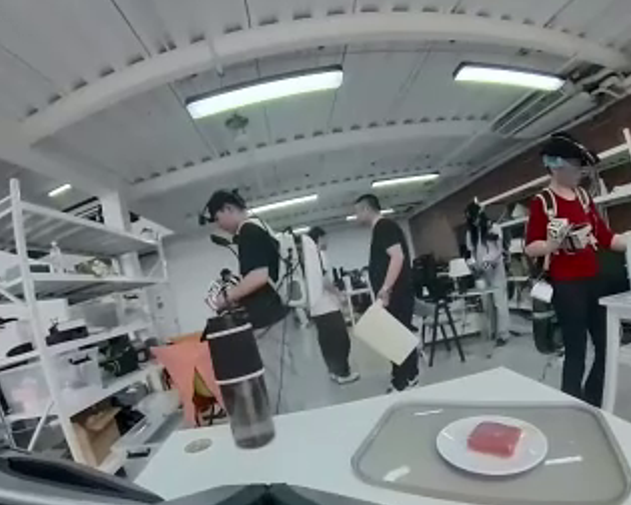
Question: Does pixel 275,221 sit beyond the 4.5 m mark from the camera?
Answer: Yes

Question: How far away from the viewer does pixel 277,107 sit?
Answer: 3.20 m

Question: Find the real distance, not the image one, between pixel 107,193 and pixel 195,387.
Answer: 2.78 m

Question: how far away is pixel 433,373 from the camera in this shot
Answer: 2.55 m

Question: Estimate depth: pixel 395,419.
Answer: 0.48 m

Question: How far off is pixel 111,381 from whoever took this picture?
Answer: 1.69 m

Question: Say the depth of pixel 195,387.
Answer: 1.60 m

